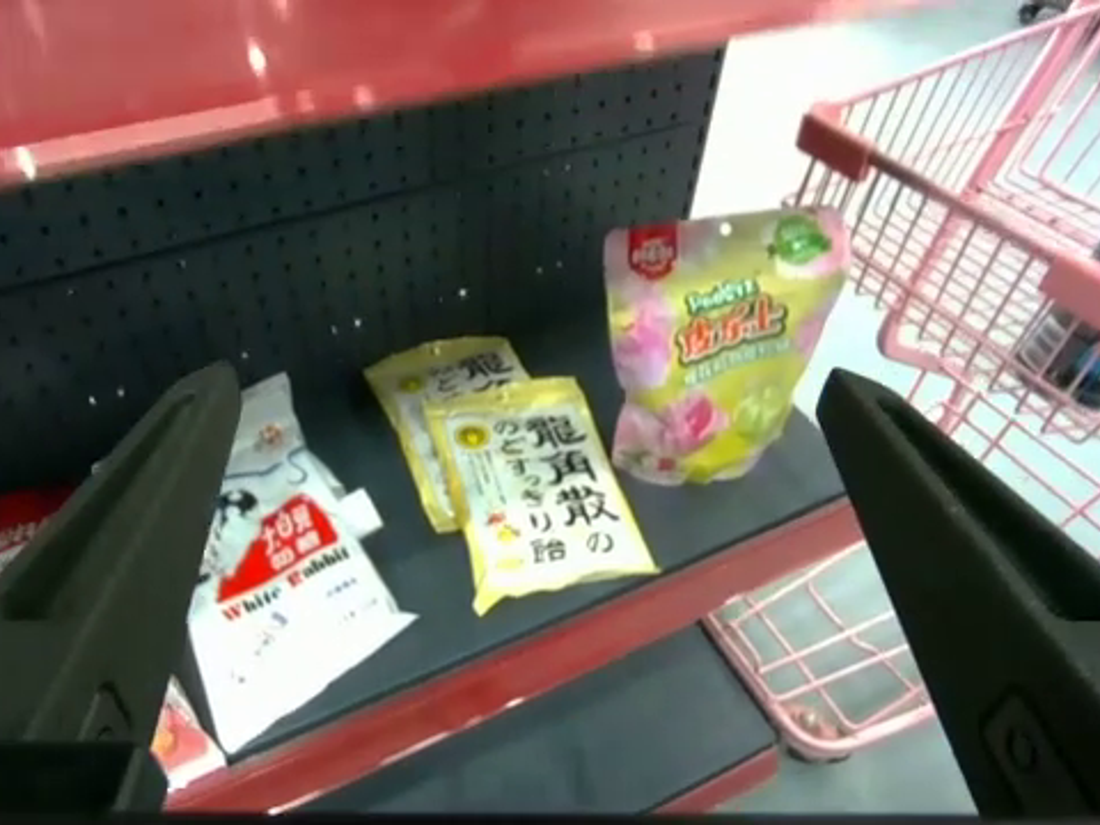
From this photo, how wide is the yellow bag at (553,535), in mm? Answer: 121
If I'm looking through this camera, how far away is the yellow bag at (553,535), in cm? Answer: 52.8
